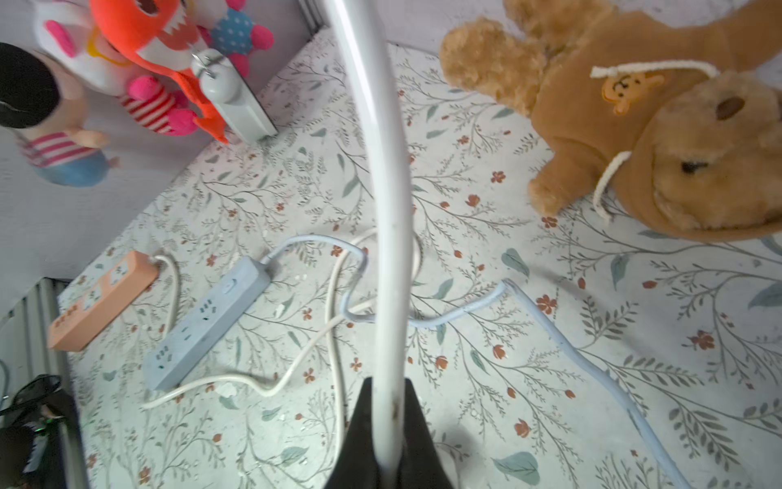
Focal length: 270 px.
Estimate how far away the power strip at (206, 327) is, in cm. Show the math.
Real size ≈ 5.1 cm
Endpoints: (189, 311), (219, 339)
Size in pixels = √((219 − 189)² + (339 − 311)²) = 41 px
Depth = focal length × real size ÷ size in pixels = 270 × 5.1 ÷ 41 = 33.6 cm
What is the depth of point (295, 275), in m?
0.359
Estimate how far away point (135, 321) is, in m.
0.410
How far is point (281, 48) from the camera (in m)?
0.597
